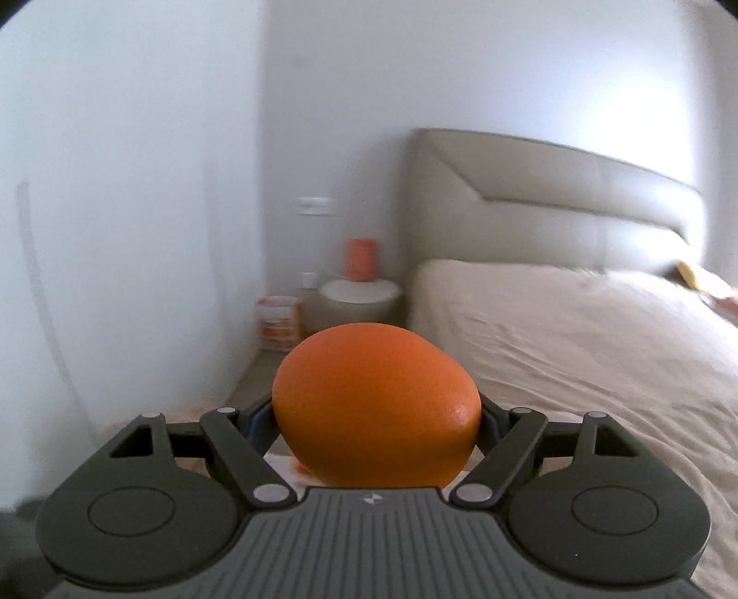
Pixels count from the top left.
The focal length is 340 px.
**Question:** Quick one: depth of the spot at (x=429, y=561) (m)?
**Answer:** 0.04

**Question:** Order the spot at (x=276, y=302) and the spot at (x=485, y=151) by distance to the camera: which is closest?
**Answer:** spot at (x=485, y=151)

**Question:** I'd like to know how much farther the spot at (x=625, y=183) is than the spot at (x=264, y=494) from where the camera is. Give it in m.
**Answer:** 1.17

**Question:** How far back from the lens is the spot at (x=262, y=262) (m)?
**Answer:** 1.68

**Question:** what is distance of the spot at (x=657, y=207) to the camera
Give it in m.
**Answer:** 1.24

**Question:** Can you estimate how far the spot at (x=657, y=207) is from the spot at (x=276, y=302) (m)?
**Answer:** 2.03

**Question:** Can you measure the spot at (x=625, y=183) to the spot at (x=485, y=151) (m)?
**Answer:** 0.74

